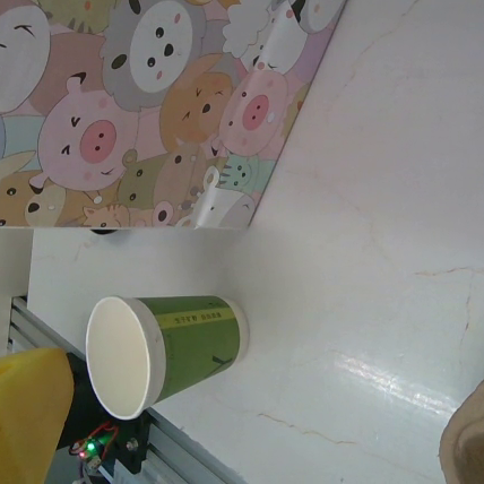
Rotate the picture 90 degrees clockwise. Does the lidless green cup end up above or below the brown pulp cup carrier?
Above
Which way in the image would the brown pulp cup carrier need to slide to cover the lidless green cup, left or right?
Left
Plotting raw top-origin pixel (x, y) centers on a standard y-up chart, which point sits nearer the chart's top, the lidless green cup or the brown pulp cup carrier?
The brown pulp cup carrier
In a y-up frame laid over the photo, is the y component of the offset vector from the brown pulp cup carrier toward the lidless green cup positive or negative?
Positive
